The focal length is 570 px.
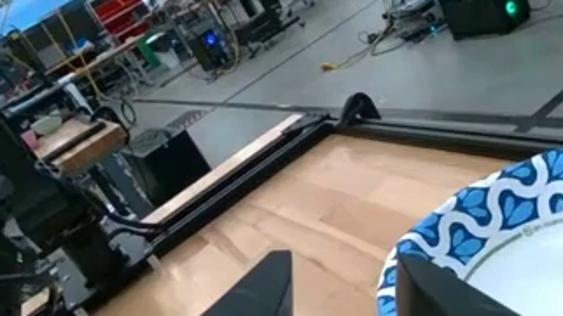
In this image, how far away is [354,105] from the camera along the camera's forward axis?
0.802 metres

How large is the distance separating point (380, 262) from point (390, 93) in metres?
2.904

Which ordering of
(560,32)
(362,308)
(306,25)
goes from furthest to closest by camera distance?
(306,25), (560,32), (362,308)

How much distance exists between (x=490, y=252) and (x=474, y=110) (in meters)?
2.390

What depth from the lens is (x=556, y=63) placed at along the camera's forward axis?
2.590 m

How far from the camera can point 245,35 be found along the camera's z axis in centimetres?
537.7

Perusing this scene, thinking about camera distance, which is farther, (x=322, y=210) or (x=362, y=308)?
(x=322, y=210)

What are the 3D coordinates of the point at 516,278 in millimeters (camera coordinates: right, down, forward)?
(137, 70, 321)

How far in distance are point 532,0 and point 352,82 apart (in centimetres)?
119.9

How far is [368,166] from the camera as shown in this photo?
0.682 metres

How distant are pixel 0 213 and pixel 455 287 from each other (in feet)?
1.599

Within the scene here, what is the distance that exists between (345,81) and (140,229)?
317.4 cm

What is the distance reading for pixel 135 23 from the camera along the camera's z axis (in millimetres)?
5064

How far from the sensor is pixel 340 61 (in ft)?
13.925

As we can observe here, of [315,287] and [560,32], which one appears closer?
[315,287]

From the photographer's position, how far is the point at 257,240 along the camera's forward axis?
2.155 ft

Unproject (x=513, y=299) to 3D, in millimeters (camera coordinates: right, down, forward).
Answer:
(132, 80, 314)

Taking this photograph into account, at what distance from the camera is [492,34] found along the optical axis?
3.349 m

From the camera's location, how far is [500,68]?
283.8 cm

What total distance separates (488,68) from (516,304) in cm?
281.7

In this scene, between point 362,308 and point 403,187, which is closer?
point 362,308

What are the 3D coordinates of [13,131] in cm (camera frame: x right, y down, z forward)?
(-31.2, -3.0, 66.8)

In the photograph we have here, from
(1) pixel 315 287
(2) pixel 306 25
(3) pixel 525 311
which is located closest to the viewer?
(3) pixel 525 311
